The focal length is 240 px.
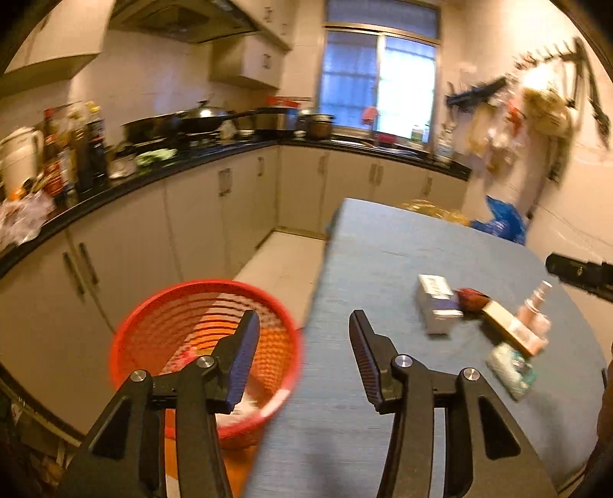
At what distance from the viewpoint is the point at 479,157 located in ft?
3.500

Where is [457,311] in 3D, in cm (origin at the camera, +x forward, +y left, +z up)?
(23.3, -18.3, -6.8)

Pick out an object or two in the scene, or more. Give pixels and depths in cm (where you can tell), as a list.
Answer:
- tan box [510, 328]
- black counter [192, 165]: 79.2 cm
- blue-grey table [383, 249]: 41.6 cm
- red mesh basket [130, 345]
- blue bag [502, 222]: 73.9 cm

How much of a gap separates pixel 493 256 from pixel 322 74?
2.230 metres

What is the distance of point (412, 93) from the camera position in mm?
1686

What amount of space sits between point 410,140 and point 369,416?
7.436 ft

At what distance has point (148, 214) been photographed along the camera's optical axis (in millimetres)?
647

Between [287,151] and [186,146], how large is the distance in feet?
2.851

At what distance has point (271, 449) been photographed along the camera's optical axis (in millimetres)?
131

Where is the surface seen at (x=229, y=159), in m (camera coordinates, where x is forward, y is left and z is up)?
(1.053, 0.371, 0.464)

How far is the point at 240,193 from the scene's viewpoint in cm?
126.1

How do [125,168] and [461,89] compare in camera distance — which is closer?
[125,168]

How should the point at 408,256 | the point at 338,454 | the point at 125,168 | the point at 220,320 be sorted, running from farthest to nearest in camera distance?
the point at 125,168, the point at 408,256, the point at 220,320, the point at 338,454

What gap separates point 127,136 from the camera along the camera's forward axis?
0.696 meters

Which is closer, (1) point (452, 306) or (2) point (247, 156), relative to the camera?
(1) point (452, 306)

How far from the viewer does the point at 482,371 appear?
0.632 ft

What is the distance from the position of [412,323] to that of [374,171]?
4.928ft

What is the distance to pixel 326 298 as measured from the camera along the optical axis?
0.949 ft
